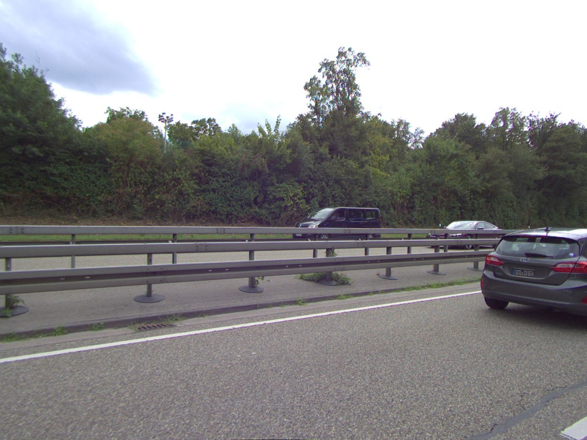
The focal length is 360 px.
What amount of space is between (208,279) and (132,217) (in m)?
16.6

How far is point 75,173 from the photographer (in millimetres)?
20067

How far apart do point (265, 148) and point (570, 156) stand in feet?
159

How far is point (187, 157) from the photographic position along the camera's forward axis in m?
23.9

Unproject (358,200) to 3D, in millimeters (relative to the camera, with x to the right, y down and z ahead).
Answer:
(5847, -1701, 32788)

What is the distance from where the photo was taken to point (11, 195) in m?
18.8

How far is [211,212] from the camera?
24926 mm

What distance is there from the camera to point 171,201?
24.1 metres

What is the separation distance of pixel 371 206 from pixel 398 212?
359 centimetres

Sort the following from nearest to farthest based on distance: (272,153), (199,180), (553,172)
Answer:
1. (199,180)
2. (272,153)
3. (553,172)

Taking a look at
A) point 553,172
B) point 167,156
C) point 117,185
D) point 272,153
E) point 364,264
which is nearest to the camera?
point 364,264

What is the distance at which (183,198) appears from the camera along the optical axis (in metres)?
23.7

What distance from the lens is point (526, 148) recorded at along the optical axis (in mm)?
48507

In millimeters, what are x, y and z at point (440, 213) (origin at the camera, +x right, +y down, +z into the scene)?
(15034, -639, 37905)

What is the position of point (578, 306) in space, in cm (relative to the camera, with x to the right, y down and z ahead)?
(386, 113, 511)

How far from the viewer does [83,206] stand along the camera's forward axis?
20.5 meters

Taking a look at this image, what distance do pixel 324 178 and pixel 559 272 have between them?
25.7 metres

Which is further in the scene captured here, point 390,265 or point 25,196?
point 25,196

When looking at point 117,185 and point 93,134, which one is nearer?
point 93,134

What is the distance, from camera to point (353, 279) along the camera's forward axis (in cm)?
860

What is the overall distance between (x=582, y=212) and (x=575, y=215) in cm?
105

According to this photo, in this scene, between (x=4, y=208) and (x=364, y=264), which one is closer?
(x=364, y=264)

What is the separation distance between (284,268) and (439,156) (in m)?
35.3
